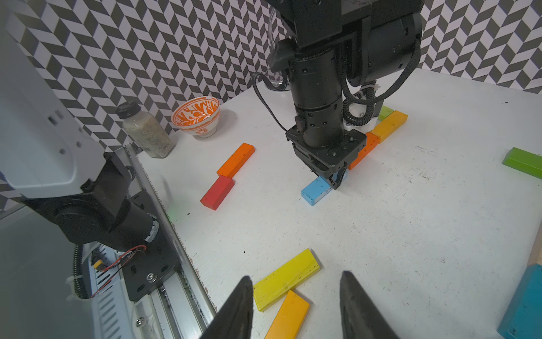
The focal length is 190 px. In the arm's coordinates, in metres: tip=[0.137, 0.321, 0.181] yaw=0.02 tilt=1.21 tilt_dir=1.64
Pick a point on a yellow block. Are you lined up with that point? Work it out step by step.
Yellow block: at (298, 270)
Spot straight below the gripper: (305, 328)
Offset right in the picture ≈ -0.004 m
Offset up in the picture ≈ 0.056 m
Picture right, in the arm's axes = (cos(yaw), sin(yaw)) = (cos(0.02), sin(0.02)) = (1.000, 0.020)
Picture up, in the arm's axes = (-sin(yaw), cos(yaw)) = (-0.020, 1.000)
Move = offset right × picture right + offset up × picture up = -0.004 × (1.000, 0.020) + 0.056 × (-0.020, 1.000) = (-0.005, 0.056) m
Target = tip + move = (0.137, 0.321) + (-0.005, 0.056) = (0.132, 0.377) m
Distance to move = √((-0.005)² + 0.056²) = 0.056 m
Lined up (within 0.02 m)? 0.056 ≥ 0.02, so no
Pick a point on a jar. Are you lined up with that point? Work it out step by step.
Jar: at (142, 126)
Spot straight below the gripper: (305, 328)
Offset right in the picture ≈ -0.310 m
Offset up in the picture ≈ 0.307 m
Picture right, in the arm's axes = (cos(yaw), sin(yaw)) = (cos(0.02), sin(0.02)) = (1.000, 0.020)
Picture up, in the arm's axes = (-sin(yaw), cos(yaw)) = (-0.020, 1.000)
Move = offset right × picture right + offset up × picture up = -0.310 × (1.000, 0.020) + 0.307 × (-0.020, 1.000) = (-0.316, 0.301) m
Target = tip + move = (0.137, 0.321) + (-0.316, 0.301) = (-0.179, 0.622) m
Distance to move = √((-0.316)² + 0.301²) = 0.436 m
Lined up (within 0.02 m)? 0.436 ≥ 0.02, so no
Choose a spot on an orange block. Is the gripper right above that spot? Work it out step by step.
Orange block: at (373, 140)
Spot straight below the gripper: (305, 328)
Offset right in the picture ≈ 0.155 m
Offset up in the picture ≈ 0.272 m
Picture right, in the arm's axes = (cos(yaw), sin(yaw)) = (cos(0.02), sin(0.02)) = (1.000, 0.020)
Picture up, in the arm's axes = (-sin(yaw), cos(yaw)) = (-0.020, 1.000)
Move = offset right × picture right + offset up × picture up = 0.155 × (1.000, 0.020) + 0.272 × (-0.020, 1.000) = (0.150, 0.275) m
Target = tip + move = (0.137, 0.321) + (0.150, 0.275) = (0.287, 0.596) m
Distance to move = √(0.150² + 0.275²) = 0.313 m
Lined up (within 0.02 m)? 0.313 ≥ 0.02, so no
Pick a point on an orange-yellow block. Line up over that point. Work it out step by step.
Orange-yellow block: at (240, 157)
Spot straight below the gripper: (305, 328)
Offset right in the picture ≈ -0.112 m
Offset up in the picture ≈ 0.265 m
Picture right, in the arm's axes = (cos(yaw), sin(yaw)) = (cos(0.02), sin(0.02)) = (1.000, 0.020)
Picture up, in the arm's axes = (-sin(yaw), cos(yaw)) = (-0.020, 1.000)
Move = offset right × picture right + offset up × picture up = -0.112 × (1.000, 0.020) + 0.265 × (-0.020, 1.000) = (-0.117, 0.263) m
Target = tip + move = (0.137, 0.321) + (-0.117, 0.263) = (0.020, 0.584) m
Distance to move = √((-0.117)² + 0.263²) = 0.288 m
Lined up before the move (within 0.02 m)? 0.288 ≥ 0.02, so no
